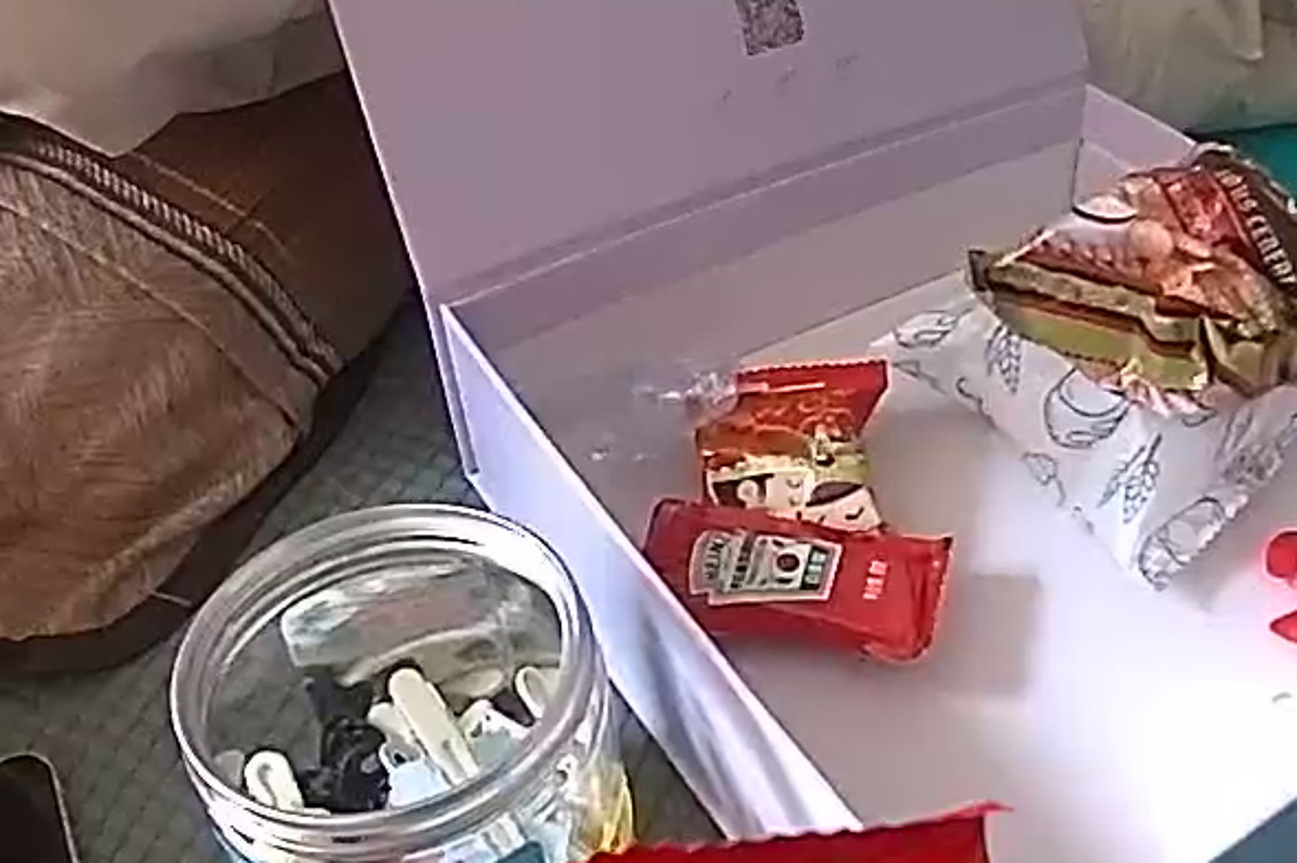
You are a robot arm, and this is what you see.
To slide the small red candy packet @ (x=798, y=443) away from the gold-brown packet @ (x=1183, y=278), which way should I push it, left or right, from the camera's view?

Left.

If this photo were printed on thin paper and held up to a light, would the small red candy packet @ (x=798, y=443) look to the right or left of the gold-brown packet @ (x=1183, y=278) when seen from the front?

Left.

